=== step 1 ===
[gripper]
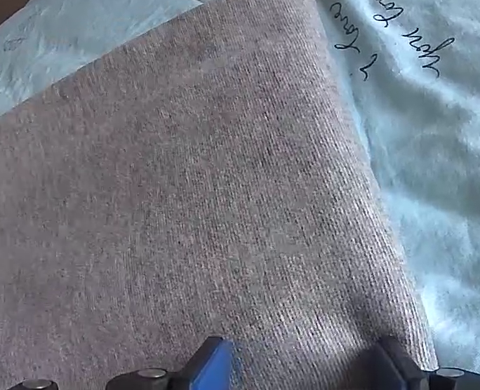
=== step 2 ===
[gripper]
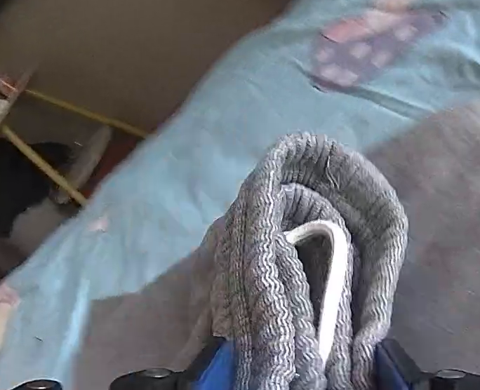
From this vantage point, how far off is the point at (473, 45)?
31.3 cm
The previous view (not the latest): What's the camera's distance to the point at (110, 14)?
43.0 cm
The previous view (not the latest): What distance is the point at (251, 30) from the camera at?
24.9 cm
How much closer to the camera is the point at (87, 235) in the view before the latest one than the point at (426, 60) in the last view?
11.6 cm
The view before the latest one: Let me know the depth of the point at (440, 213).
18.8 cm
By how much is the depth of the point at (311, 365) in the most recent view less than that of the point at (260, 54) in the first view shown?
11.2 cm
